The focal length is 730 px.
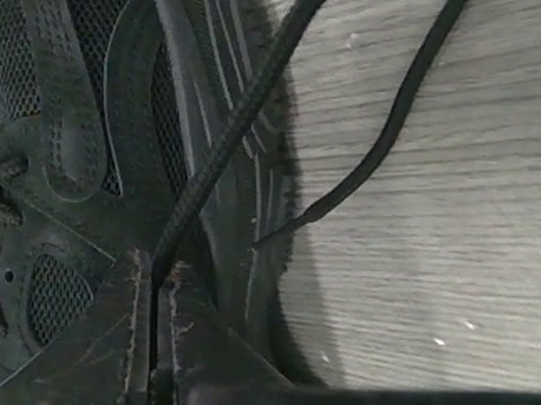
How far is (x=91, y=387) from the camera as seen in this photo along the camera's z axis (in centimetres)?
7.8

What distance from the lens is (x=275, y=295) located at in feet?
0.784

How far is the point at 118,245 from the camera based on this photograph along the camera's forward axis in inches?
7.14

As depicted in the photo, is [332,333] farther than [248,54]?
Yes

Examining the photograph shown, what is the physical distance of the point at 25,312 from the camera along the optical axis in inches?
7.20

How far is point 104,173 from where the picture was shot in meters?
0.180

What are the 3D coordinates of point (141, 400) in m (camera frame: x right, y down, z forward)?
(-0.014, 0.021, 0.076)

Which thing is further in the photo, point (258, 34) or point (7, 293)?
point (258, 34)

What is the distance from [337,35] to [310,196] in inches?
1.94

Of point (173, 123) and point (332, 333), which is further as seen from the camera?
point (332, 333)

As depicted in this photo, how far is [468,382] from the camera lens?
20.5cm

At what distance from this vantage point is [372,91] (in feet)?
0.639

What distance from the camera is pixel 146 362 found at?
0.089 m

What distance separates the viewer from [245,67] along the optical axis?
20.3cm

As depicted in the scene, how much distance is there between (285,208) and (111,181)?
61 mm

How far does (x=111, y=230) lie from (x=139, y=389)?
0.346 feet

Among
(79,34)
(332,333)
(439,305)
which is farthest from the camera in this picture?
(332,333)

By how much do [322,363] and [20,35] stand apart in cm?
13.9

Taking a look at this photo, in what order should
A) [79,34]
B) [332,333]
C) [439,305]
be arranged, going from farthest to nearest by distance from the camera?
1. [332,333]
2. [439,305]
3. [79,34]

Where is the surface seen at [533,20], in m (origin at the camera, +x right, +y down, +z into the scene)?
(0.055, -0.039, 0.163)

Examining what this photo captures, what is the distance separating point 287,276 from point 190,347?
147mm

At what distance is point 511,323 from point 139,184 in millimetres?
99

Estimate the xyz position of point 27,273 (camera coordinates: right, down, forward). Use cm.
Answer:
(-6.4, 1.9, 18.3)
